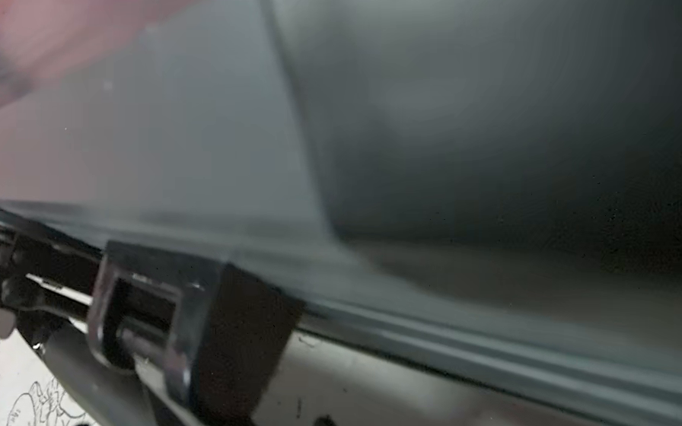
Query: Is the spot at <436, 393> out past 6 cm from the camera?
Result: yes
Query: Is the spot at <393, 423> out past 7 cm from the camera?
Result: yes
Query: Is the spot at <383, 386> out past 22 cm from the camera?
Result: no
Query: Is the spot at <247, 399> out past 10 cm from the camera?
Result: no
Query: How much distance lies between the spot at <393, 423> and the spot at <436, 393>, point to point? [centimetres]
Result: Around 1.2 cm, point to point.
